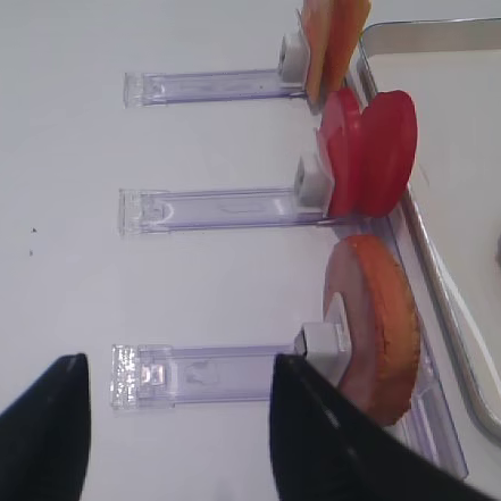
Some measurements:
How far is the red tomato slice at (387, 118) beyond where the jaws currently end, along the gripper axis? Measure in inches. Roughly 9.2 inches.
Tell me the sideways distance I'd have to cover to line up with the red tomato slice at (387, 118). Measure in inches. Roughly 5.0 inches to the right for the red tomato slice at (387, 118).
